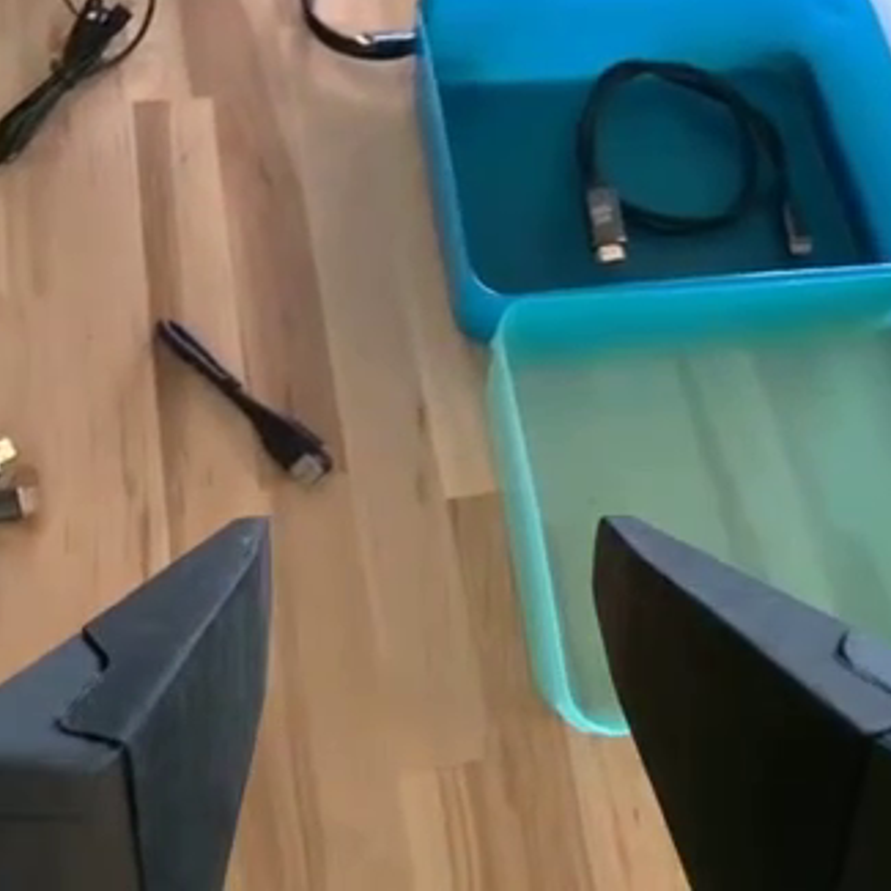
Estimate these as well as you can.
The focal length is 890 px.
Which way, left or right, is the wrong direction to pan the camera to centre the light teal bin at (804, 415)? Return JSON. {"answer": "left"}
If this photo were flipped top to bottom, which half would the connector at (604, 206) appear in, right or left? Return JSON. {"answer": "right"}
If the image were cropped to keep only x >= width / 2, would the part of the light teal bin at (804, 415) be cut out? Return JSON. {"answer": "no"}
